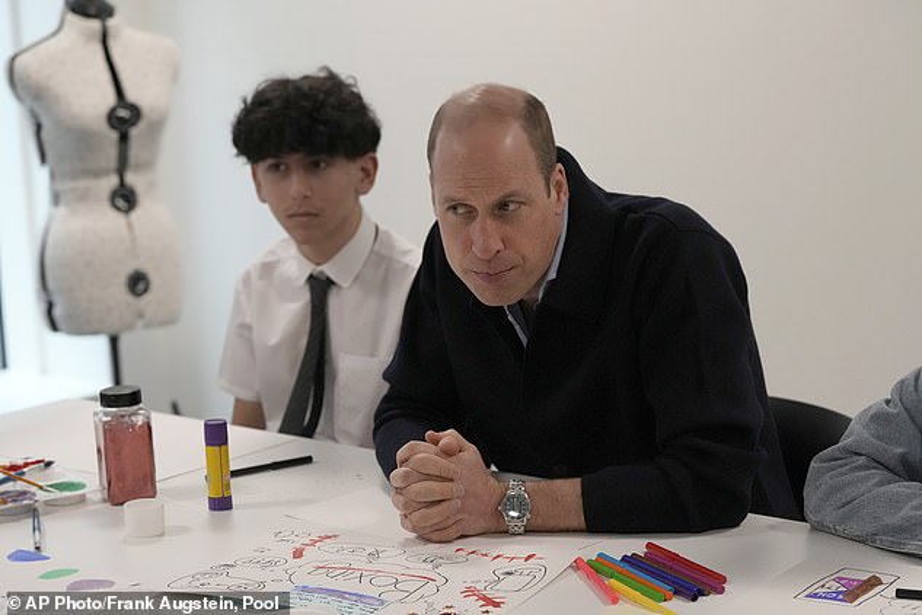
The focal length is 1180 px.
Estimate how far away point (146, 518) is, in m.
1.677
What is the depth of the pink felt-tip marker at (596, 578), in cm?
143.9
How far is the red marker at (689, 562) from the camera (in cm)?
146.6
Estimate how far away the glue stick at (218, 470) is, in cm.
180.7
